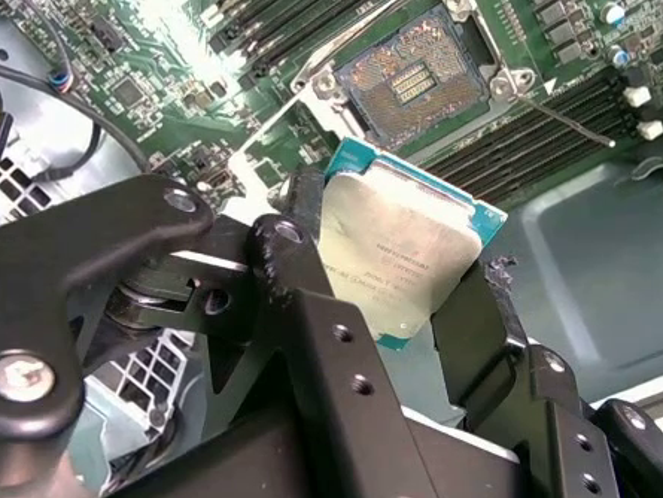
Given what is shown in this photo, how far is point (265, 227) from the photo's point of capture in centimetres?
11.3

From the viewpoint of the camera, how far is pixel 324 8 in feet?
0.887

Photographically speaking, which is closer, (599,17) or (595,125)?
(599,17)

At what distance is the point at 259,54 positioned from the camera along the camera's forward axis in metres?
0.283

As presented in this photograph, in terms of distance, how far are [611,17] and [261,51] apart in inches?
6.31

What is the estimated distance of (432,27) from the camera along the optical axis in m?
0.272

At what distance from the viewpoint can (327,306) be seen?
0.302 feet

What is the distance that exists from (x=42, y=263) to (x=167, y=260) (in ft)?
0.085

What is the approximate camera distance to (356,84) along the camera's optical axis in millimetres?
288

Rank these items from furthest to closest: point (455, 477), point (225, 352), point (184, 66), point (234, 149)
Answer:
point (234, 149), point (184, 66), point (225, 352), point (455, 477)

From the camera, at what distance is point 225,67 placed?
0.292 meters

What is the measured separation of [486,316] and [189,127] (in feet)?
0.720

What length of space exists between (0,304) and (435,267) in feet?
0.334

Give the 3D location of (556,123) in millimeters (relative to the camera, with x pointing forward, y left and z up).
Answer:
(294, -113, 63)

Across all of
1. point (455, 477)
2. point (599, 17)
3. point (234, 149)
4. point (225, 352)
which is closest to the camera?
point (455, 477)

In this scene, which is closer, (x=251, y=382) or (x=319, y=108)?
(x=251, y=382)

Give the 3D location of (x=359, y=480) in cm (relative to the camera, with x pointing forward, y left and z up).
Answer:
(6.4, -0.3, -2.6)

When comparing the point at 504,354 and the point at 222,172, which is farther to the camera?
the point at 222,172

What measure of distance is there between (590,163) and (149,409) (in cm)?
27.4

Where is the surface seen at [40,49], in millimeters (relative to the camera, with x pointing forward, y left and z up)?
(292, 141, 96)

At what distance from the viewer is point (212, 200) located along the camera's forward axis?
33.2cm

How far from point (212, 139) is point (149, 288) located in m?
0.218

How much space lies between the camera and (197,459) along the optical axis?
0.219 feet
